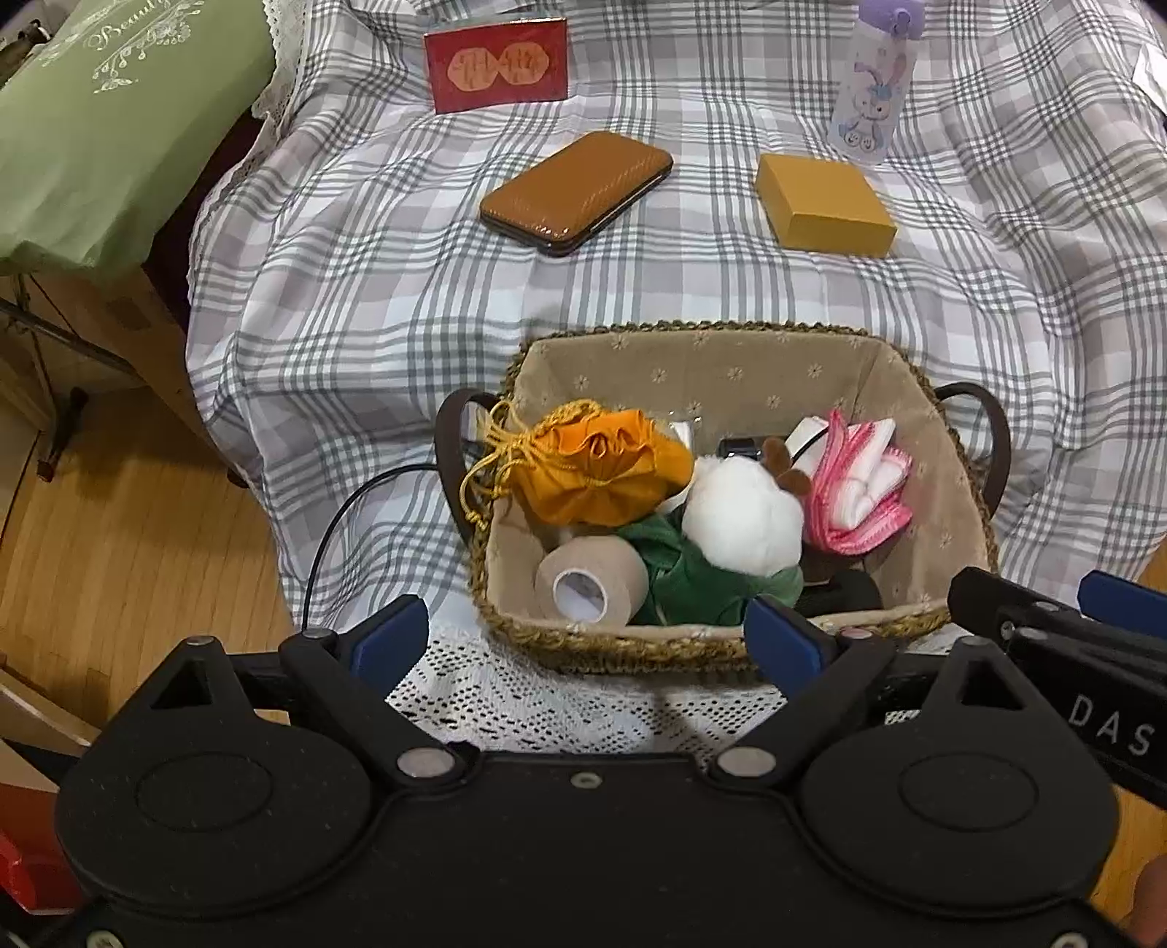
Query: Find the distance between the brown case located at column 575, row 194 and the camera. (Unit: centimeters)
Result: 33.9 centimeters
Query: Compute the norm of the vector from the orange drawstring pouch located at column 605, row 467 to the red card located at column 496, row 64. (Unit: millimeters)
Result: 450 millimeters
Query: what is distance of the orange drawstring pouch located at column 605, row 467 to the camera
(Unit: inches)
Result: 8.2 inches
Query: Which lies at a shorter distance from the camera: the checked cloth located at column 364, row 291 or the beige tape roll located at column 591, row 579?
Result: the beige tape roll
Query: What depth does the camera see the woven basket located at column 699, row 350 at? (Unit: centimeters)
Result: 30.1 centimeters
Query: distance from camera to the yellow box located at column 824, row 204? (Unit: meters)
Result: 0.313 meters
